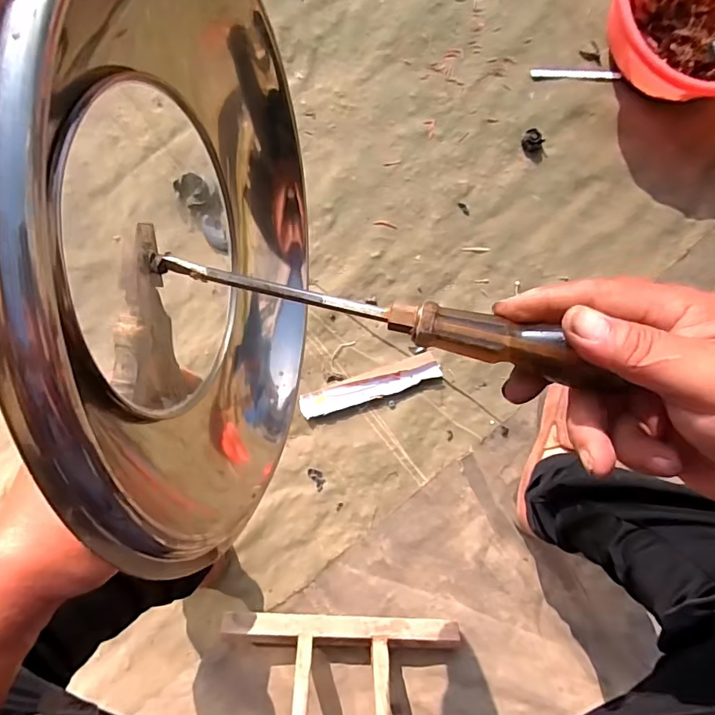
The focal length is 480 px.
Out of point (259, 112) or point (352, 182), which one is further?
point (352, 182)

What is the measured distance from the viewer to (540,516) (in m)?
0.601

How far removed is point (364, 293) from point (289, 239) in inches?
14.74

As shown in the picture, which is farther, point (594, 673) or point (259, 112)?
point (594, 673)

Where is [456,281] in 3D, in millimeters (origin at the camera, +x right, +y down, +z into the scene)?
(146, -111, 713)

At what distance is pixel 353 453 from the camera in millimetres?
691

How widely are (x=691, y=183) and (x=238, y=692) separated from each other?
970mm

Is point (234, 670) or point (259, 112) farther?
point (234, 670)

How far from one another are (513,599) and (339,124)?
724 millimetres

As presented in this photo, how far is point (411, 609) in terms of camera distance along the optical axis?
68.1 centimetres

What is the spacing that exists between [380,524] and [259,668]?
258 millimetres

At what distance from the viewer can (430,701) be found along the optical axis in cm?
68.7

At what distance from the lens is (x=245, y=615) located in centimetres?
65.8

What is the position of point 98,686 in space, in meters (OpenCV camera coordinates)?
(-0.355, 0.451, 0.664)

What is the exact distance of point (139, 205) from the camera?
65.7 centimetres

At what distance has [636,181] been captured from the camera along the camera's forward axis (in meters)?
0.739

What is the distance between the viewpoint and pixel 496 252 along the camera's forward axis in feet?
2.329

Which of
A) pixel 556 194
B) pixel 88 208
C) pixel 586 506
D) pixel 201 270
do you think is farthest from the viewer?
pixel 556 194

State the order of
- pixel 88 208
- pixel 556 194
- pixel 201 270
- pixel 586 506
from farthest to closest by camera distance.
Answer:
pixel 556 194, pixel 88 208, pixel 586 506, pixel 201 270

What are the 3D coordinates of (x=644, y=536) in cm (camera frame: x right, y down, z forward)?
(25.7, 16.0, 43.3)

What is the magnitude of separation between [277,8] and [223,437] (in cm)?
70.3

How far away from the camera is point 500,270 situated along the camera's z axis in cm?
71.3

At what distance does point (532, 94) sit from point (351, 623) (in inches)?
31.49
